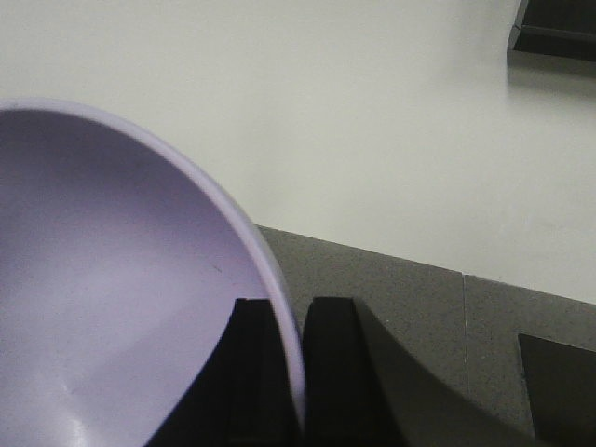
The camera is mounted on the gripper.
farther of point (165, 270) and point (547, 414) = point (547, 414)
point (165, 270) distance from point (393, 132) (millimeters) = 490
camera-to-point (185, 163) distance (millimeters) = 102
